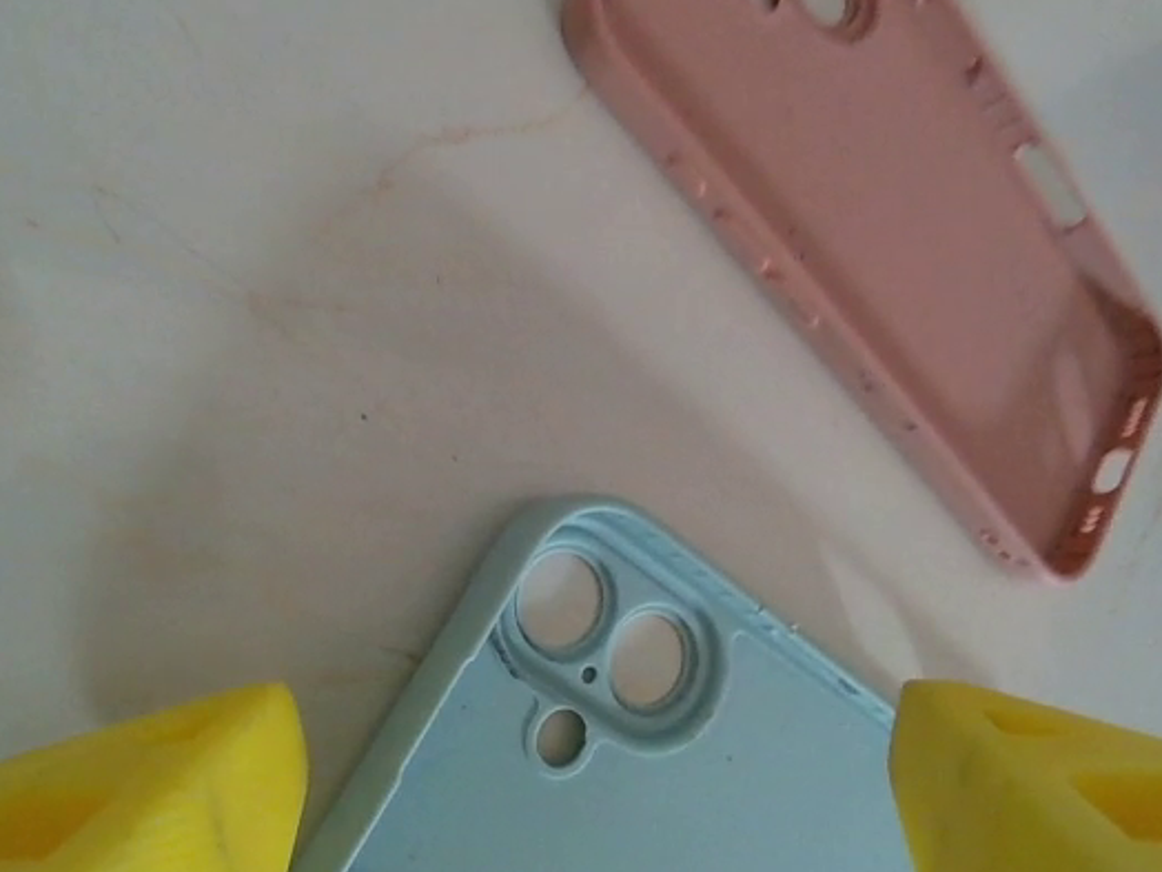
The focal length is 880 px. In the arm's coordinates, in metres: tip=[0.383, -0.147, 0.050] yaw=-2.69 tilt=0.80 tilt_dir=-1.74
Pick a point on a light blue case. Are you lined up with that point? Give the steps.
Light blue case: at (726, 808)
Going straight down, the gripper lands at: (482, 691)
Gap right in the picture ≈ 0.041 m
Gap up in the picture ≈ -0.022 m
Picture right, in the arm's axes = (cos(yaw), sin(yaw)) = (cos(-2.69), sin(-2.69)) = (-0.900, -0.436)
Picture up, in the arm's axes = (-sin(yaw), cos(yaw)) = (0.436, -0.900)
Move = gap right · picture right + gap up · picture up = 0.041 · (-0.900, -0.436) + (-0.022) · (0.436, -0.900) = (-0.046, 0.002) m
Goal = tip + move = (0.383, -0.147) + (-0.046, 0.002) = (0.337, -0.145) m
Distance to move = √((-0.046)² + 0.002²) = 0.046 m
Lined up (within 0.02 m)? 0.046 ≥ 0.02, so no
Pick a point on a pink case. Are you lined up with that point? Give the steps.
Pink case: at (859, 149)
Going straight down, the gripper lands at: (482, 691)
Gap right in the picture ≈ 0.074 m
Gap up in the picture ≈ 0.094 m
Picture right, in the arm's axes = (cos(yaw), sin(yaw)) = (cos(-2.69), sin(-2.69)) = (-0.900, -0.436)
Picture up, in the arm's axes = (-sin(yaw), cos(yaw)) = (0.436, -0.900)
Move = gap right · picture right + gap up · picture up = 0.074 · (-0.900, -0.436) + 0.094 · (0.436, -0.900) = (-0.026, -0.117) m
Goal = tip + move = (0.383, -0.147) + (-0.026, -0.117) = (0.357, -0.264) m
Distance to move = √((-0.026)² + (-0.117)²) = 0.120 m
Lined up (within 0.02 m)? 0.120 ≥ 0.02, so no
